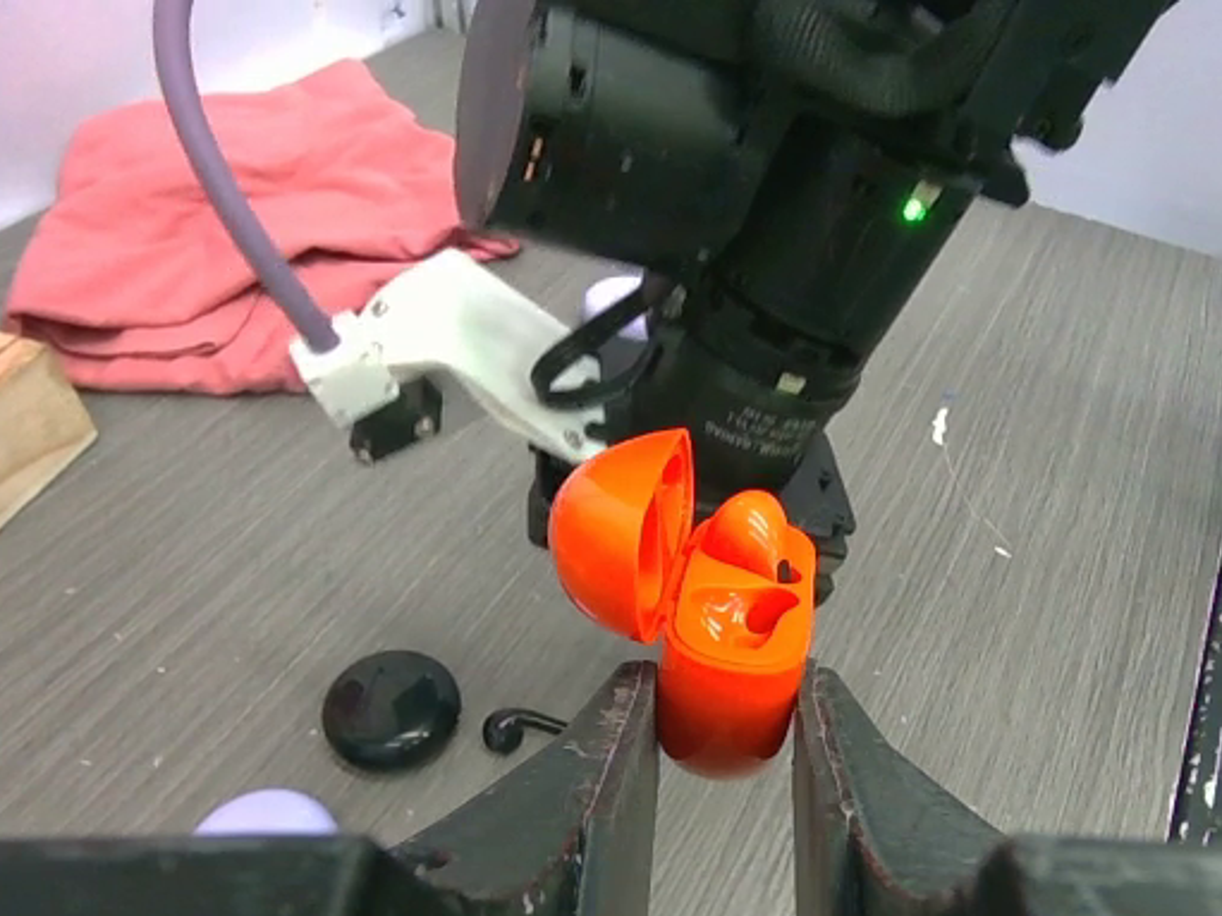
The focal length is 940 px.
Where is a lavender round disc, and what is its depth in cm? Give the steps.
Location: (264, 811)
Endpoints: (209, 813), (328, 813)
Size in pixels = 328 - 209 = 119 px
Real size: about 3.8 cm
Distance from the camera = focal length * real size / size in pixels = 940 * 3.8 / 119 = 30.0 cm
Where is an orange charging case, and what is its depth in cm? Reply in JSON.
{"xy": [721, 591], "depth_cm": 13.5}
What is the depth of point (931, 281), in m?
0.593
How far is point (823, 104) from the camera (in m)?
0.194
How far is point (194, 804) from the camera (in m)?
0.328
